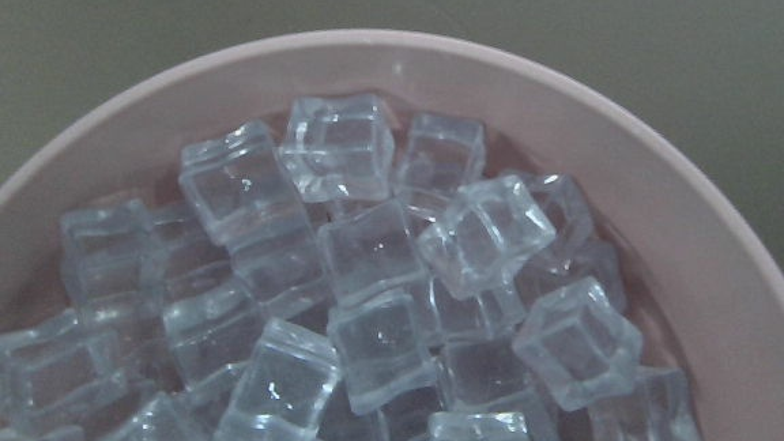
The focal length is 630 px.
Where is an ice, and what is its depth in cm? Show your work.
Pixel: (581, 349)
Edge pixels: (540, 298), (620, 394)
Span in pixels = √((620 − 540)² + (394 − 298)²) = 125 px
Real span ≈ 3.0 cm
Distance from the camera = focal length × real span ÷ span in pixels = 630 × 3.0 ÷ 125 = 15.1 cm
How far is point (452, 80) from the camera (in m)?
0.149
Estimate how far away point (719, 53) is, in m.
0.238
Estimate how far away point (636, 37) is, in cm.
24.1
